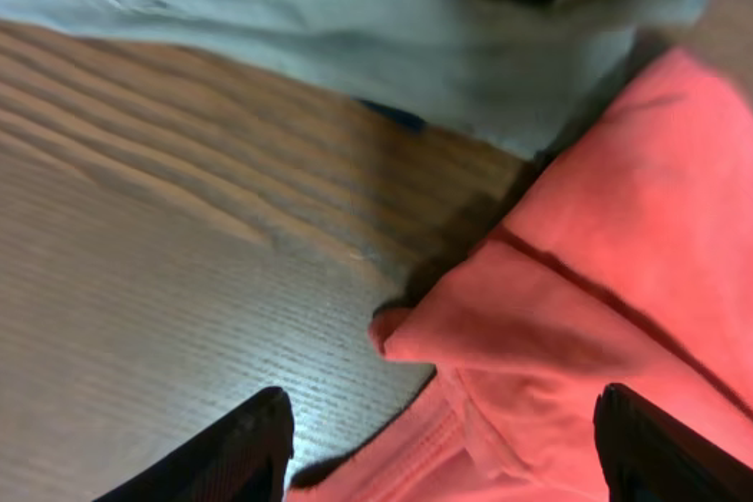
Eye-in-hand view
What distance along the pointing axis separates the jaws from the grey cloth at (412, 43)? Roughly is fine. -> About 10 cm
If the gripper were to line up with the grey cloth at (412, 43), would it shift left or right? -> Left
